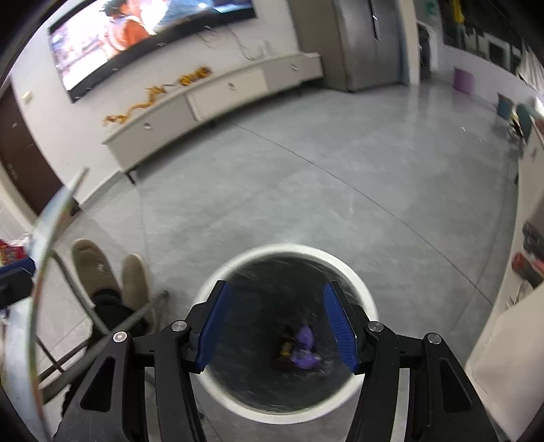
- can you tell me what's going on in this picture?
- a black two-fingered gripper is held over a round, white-rimmed bin on a grey tiled floor, in a room with a long white cabinet along the wall.
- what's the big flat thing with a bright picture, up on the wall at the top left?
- a tv screen
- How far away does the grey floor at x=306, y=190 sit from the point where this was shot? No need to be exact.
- 75 cm
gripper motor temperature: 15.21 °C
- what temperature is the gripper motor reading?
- 15.21 °c
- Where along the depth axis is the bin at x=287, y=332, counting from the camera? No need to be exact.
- 39 cm
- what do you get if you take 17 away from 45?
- 28
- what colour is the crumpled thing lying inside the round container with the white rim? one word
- purple
